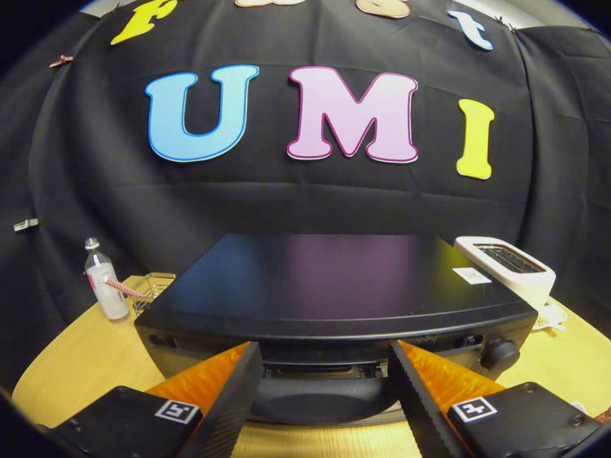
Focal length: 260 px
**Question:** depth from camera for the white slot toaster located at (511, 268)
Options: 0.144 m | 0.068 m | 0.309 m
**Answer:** 0.309 m

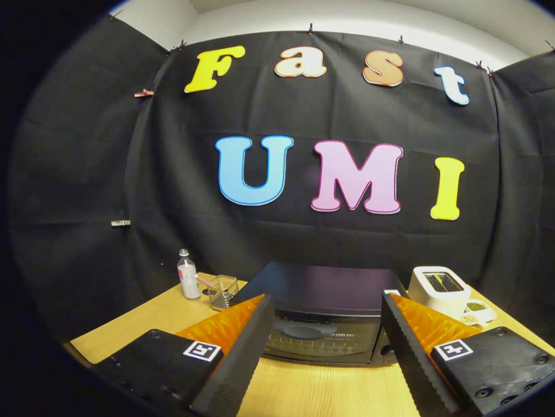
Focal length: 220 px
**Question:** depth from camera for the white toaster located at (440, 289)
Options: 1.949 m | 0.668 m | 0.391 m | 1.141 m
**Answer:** 0.391 m

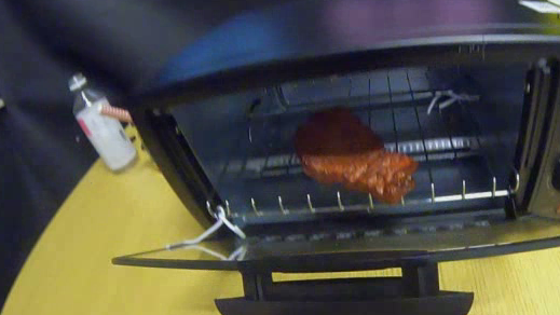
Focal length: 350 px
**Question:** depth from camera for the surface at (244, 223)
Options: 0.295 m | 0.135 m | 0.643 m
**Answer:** 0.295 m

